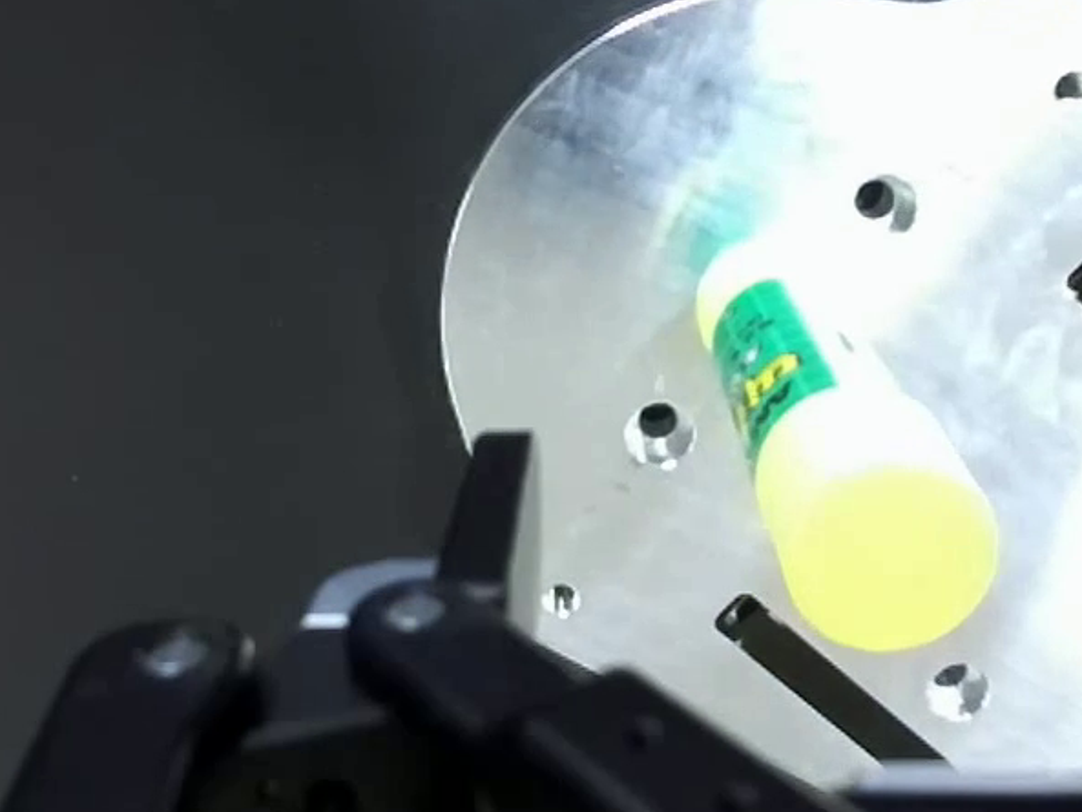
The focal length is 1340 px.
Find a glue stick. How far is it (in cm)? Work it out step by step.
Pixel: (880, 520)
Edges: (752, 472), (927, 410)
Apparent span = sqrt((927 - 752)^2 + (472 - 410)^2) = 186 px
Physical span: about 2.8 cm
Distance = focal length * physical span / apparent span = 1340 * 2.8 / 186 = 20.2 cm
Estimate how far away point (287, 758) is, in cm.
10.9
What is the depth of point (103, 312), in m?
0.302
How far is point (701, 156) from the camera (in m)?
0.284
